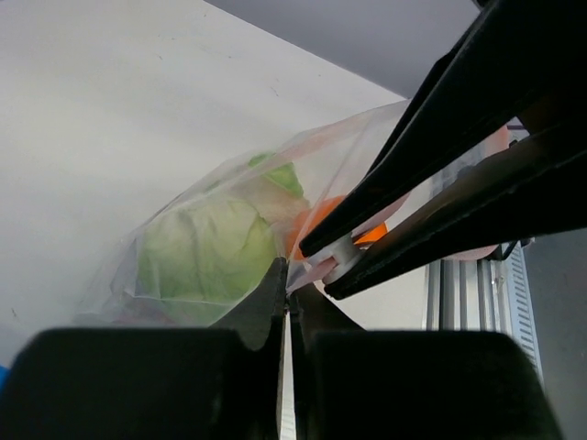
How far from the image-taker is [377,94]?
0.702 m

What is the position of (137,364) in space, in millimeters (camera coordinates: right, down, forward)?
(-14, 12, 31)

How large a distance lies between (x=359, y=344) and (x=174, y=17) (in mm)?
735

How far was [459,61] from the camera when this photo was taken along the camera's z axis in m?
0.064

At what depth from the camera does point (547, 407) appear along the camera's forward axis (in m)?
0.029

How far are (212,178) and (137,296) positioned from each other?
17.4cm

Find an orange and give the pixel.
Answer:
(316, 221)

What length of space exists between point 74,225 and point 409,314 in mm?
390

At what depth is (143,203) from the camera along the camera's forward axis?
403 mm

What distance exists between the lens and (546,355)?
0.469 m

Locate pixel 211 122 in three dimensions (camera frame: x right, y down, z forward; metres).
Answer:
(-0.119, -0.145, 0.511)

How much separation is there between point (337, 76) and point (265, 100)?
7.58 inches

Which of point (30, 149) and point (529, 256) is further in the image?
point (529, 256)

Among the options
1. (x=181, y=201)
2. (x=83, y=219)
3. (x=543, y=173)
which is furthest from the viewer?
(x=181, y=201)

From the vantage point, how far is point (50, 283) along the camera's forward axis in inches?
12.87

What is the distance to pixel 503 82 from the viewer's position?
6.1 centimetres

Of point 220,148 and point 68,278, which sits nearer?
point 68,278

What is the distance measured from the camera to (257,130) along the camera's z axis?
20.93 inches
